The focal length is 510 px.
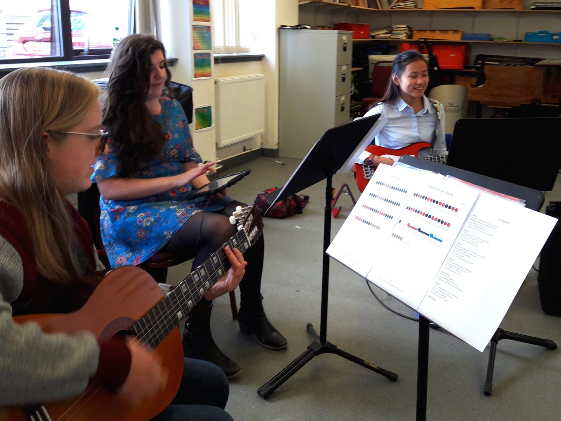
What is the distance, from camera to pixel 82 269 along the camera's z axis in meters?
1.13

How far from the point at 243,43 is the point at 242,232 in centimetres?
382

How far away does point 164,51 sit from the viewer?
204cm

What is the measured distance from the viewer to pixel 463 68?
6.29m

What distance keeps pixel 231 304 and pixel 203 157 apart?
216 centimetres

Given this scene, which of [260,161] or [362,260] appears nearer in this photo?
[362,260]

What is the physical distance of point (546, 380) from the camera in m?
1.89

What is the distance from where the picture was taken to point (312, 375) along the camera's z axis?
188 cm

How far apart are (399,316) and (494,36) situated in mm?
5332

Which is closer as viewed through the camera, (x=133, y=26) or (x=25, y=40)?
(x=25, y=40)

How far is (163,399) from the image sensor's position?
3.42 feet

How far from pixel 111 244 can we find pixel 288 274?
1068 mm

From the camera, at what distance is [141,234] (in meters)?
1.84

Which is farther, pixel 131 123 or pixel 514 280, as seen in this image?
pixel 131 123

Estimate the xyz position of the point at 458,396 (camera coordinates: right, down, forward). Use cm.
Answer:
(62, 65, 178)

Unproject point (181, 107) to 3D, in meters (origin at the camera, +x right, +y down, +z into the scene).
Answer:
(-0.42, -0.43, 2.14)

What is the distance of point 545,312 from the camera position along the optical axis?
7.78ft

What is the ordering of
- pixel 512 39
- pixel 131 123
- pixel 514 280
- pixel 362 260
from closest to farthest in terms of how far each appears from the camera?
pixel 514 280 < pixel 362 260 < pixel 131 123 < pixel 512 39

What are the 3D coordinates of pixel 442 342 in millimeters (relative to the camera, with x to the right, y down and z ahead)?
(675, 549, 2127)

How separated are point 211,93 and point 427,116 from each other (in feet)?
6.59

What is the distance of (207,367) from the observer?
1223mm

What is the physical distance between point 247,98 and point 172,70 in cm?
104

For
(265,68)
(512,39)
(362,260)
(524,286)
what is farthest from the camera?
(512,39)
